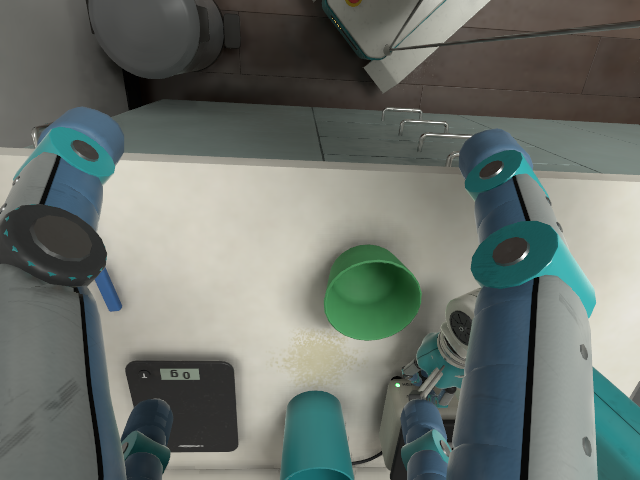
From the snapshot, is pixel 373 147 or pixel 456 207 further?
pixel 373 147

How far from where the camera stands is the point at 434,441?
126mm

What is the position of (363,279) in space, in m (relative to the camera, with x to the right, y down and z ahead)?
(0.064, 0.058, 0.550)

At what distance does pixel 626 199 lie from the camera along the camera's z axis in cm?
52.0

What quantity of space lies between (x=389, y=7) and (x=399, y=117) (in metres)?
0.282

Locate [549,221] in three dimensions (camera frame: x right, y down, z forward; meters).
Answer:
(0.041, -0.003, 0.067)

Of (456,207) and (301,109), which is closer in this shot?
(456,207)

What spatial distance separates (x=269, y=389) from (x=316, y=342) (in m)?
0.131

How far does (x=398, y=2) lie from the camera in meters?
0.982

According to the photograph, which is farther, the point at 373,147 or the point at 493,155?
the point at 373,147

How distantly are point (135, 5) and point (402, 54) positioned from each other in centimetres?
72.5

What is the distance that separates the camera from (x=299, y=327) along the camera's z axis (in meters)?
0.592

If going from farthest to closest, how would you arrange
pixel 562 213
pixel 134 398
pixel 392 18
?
pixel 392 18
pixel 134 398
pixel 562 213

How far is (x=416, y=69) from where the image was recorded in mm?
1277

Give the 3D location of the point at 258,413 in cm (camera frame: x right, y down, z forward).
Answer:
(-11.0, 31.2, 67.5)

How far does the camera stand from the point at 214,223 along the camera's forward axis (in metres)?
0.506

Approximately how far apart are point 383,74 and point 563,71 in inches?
26.07

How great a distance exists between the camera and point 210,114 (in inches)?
37.97

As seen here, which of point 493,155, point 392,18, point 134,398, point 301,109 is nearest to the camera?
point 493,155

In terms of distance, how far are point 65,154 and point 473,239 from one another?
0.535 m

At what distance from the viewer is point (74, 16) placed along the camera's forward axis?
89.2cm

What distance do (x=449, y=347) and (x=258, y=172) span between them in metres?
0.327

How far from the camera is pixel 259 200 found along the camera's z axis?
49.4 cm
